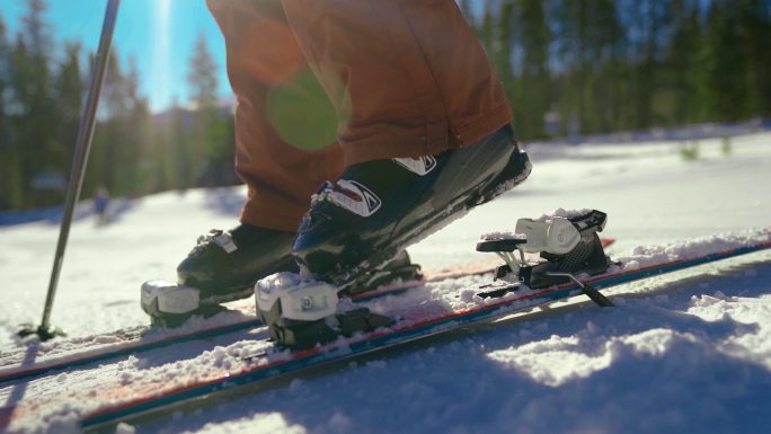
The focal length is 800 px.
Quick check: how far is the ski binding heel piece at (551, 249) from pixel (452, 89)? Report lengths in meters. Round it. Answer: I get 0.23 meters.
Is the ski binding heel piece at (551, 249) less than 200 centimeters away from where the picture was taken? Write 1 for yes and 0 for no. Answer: 1
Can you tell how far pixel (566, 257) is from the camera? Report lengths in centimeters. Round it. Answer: 98 centimeters.
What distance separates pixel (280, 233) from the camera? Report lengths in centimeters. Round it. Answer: Roughly 118 centimeters from the viewpoint.
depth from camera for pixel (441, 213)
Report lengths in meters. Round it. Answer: 0.98 meters from the camera.
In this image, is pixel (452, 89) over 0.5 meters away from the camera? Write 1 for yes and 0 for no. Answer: 1
